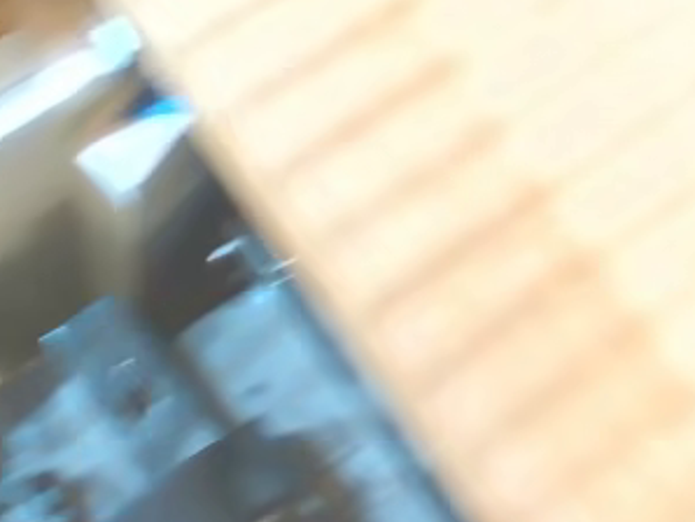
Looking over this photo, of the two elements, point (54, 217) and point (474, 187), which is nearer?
point (474, 187)

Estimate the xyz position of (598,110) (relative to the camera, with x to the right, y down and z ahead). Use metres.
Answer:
(0.054, -0.033, 0.303)

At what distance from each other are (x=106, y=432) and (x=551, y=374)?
0.406 ft

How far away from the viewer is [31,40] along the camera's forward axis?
32.4 centimetres

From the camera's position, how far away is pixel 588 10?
0.309 m

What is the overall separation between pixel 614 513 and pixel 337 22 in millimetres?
118

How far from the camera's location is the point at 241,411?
36.4 centimetres

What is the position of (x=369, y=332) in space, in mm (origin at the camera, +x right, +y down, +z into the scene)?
(5, 15, 287)

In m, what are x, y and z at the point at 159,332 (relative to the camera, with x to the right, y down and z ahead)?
(-0.049, 0.019, 0.362)

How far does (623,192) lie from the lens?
0.982 feet

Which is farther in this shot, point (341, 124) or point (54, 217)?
point (54, 217)

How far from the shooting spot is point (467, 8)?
1.001 ft

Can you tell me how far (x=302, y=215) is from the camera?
291mm

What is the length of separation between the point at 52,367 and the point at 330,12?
12.2 centimetres

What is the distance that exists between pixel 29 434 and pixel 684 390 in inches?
6.50

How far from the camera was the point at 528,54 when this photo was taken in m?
0.304

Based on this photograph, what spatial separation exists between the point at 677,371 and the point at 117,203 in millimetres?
143

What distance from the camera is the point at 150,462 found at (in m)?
0.352

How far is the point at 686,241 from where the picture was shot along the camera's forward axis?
0.299 metres

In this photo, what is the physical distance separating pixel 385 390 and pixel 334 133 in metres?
0.055
